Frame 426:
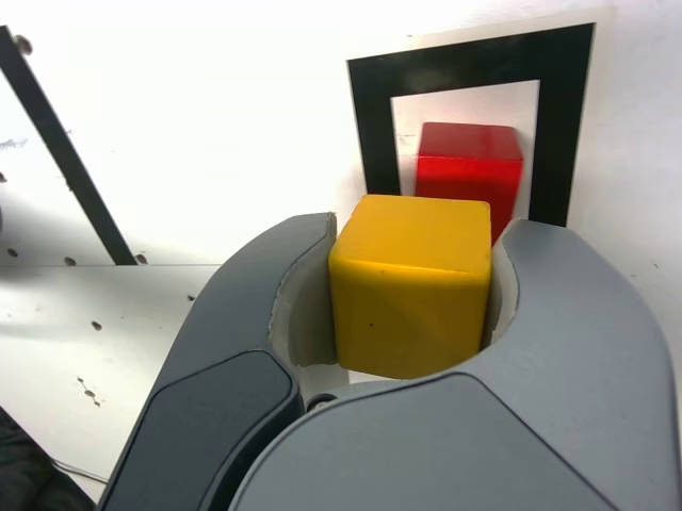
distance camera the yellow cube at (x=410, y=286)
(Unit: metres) Approx. 0.100 m.
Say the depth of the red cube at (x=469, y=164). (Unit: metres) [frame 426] Approx. 0.156 m.
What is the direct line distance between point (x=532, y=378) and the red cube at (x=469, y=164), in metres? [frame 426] Approx. 0.111 m.
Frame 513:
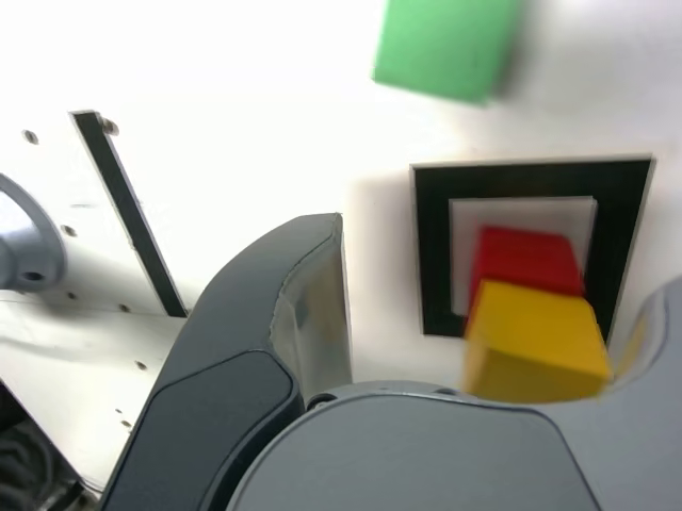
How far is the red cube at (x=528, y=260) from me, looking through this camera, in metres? Approx. 0.178 m.
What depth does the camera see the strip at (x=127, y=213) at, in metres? Approx. 0.266 m.
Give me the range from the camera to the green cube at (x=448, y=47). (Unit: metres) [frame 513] Approx. 0.131 m.
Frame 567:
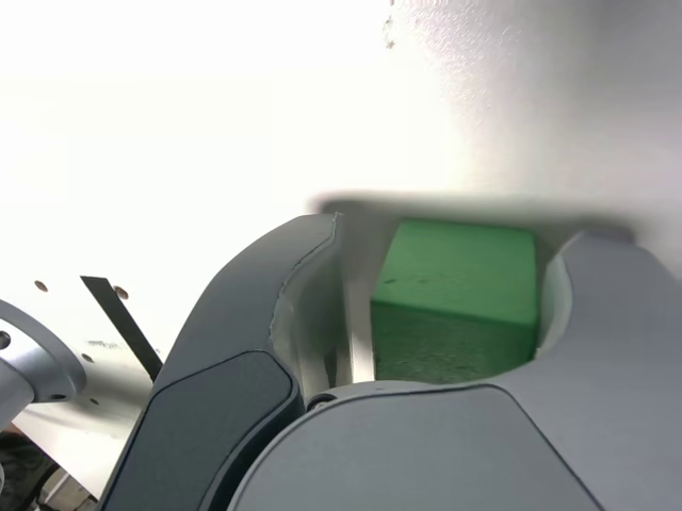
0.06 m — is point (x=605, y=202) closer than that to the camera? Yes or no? No.
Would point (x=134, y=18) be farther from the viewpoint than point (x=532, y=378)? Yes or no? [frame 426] Yes.
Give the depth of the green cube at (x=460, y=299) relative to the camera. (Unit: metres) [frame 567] Approx. 0.102 m.
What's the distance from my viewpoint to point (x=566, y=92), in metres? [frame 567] Approx. 0.100 m.
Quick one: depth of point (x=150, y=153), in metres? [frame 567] Approx. 0.154 m.
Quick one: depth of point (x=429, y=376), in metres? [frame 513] Approx. 0.268 m.
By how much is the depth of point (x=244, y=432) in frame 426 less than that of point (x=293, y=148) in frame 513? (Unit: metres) 0.147 m.
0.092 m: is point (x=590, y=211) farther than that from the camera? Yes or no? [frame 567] Yes.
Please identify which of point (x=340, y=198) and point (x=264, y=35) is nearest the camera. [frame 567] Point (x=264, y=35).
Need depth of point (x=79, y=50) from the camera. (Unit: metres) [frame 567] Approx. 0.137 m.
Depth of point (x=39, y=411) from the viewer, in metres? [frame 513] Approx. 0.477 m.
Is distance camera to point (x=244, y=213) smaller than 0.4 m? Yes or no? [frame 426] Yes.
